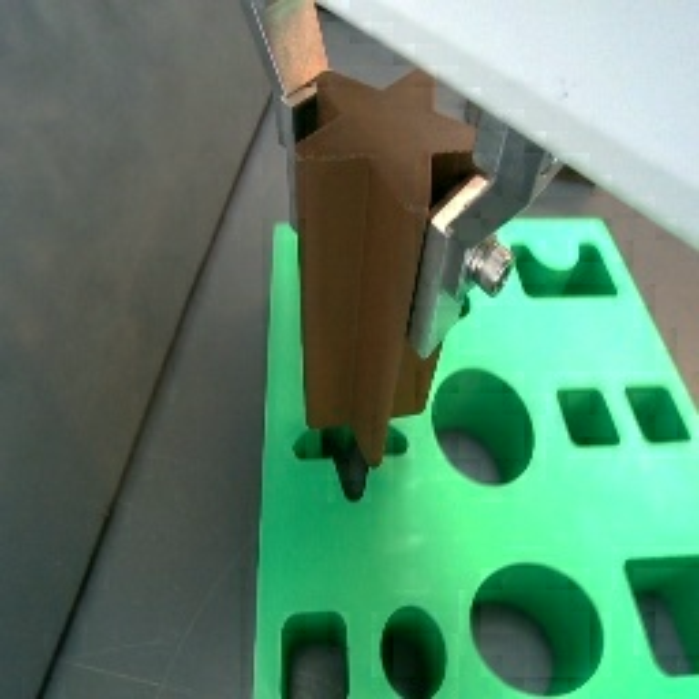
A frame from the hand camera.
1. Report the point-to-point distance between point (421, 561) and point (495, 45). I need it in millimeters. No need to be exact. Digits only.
158
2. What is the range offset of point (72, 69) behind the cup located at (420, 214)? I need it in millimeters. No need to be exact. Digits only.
cup not visible
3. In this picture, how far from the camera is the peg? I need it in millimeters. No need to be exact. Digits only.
150
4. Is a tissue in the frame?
no
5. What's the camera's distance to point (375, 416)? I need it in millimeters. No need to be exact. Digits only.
172
